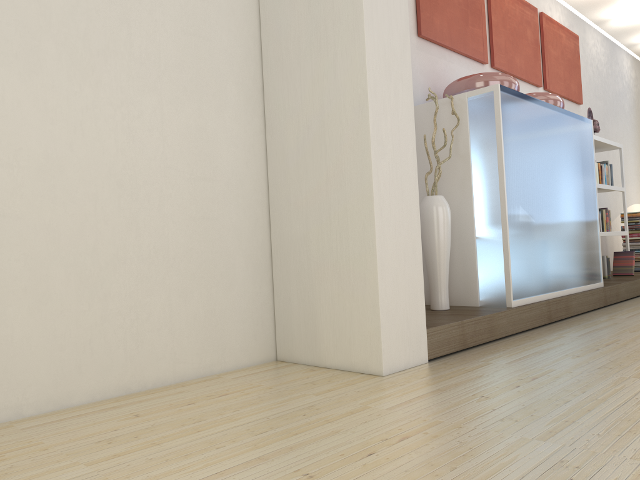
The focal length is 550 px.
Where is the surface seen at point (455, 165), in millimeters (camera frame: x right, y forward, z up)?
(897, 3672, 491)

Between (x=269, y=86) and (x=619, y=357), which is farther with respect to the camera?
(x=269, y=86)

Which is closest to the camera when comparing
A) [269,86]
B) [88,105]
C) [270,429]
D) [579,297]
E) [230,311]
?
[270,429]

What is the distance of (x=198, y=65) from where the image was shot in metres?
2.71

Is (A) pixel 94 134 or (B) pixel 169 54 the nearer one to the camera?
(A) pixel 94 134

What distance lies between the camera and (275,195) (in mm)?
2931

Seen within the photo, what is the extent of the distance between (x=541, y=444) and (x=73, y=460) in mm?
1315

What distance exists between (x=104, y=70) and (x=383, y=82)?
4.03 ft

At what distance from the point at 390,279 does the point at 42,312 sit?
145 centimetres

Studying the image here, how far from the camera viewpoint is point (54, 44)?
7.30ft

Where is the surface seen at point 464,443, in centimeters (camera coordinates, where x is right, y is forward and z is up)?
(41, 156, -57)

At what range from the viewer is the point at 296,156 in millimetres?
2814

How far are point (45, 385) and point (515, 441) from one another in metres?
1.70

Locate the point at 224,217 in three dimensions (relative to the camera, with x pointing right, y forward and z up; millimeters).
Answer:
(-479, 2768, 114)

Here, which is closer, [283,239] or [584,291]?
[283,239]

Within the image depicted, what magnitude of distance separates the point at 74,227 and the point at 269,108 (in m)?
1.21

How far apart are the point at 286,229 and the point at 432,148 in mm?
1435

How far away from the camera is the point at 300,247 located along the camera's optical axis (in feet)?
9.20

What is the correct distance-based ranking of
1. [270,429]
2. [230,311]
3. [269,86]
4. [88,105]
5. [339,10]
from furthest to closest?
1. [269,86]
2. [230,311]
3. [339,10]
4. [88,105]
5. [270,429]

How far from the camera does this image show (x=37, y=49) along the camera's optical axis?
2.18 m

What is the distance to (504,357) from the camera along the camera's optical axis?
2718 millimetres

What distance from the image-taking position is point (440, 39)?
4.21m

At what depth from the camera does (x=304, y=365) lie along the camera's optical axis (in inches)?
110
